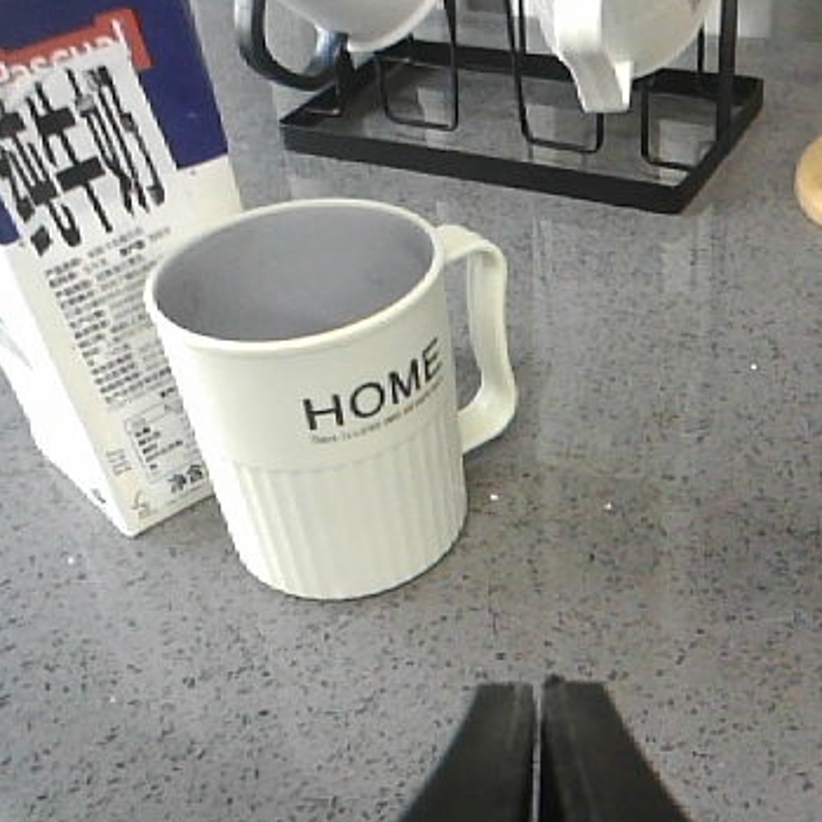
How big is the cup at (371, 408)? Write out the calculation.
Physical size ≈ 12.1 cm
Endpoints: (296, 202), (429, 566)
Size in pixels = √((429 - 296)² + (566 - 202)²) = 388 px
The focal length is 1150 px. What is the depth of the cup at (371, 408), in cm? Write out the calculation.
Distance from the camera = focal length × physical size / size in pixels = 1150 × 12.1 / 388 = 35.9 cm
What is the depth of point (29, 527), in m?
0.39
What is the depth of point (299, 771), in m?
0.31
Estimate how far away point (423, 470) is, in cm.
34.5
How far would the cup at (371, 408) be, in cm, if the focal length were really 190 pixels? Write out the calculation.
Distance from the camera = focal length × physical size / size in pixels = 190 × 12.1 / 388 = 5.9 cm
